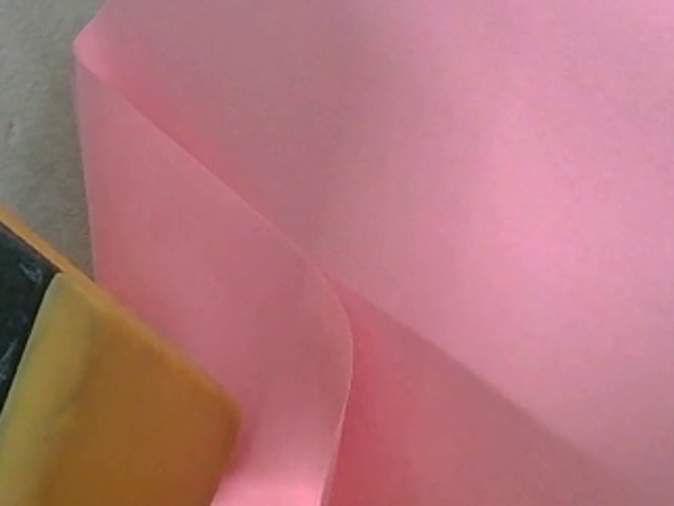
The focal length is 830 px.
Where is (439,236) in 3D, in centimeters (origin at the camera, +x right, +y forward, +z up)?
(1.1, 8.8, 0.2)

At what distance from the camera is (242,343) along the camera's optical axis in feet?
0.321

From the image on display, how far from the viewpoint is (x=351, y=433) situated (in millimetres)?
91

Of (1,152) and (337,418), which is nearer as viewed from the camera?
(337,418)

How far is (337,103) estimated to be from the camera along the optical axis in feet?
0.307

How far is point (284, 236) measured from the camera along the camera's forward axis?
3.79 inches

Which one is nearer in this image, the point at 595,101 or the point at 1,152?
the point at 595,101

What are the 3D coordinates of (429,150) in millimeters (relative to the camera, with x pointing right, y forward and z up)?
(10, 89, 11)

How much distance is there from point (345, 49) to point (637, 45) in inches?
1.21

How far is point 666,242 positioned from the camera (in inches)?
3.09

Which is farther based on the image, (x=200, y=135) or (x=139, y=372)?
(x=200, y=135)

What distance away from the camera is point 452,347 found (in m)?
0.087

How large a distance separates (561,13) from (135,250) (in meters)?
0.058

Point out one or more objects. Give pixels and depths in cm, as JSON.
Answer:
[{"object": "sheet", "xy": [635, 160], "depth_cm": 8.0}]

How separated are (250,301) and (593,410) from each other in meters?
0.040

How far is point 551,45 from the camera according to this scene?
0.083 metres

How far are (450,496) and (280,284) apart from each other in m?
0.030

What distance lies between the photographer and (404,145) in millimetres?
90
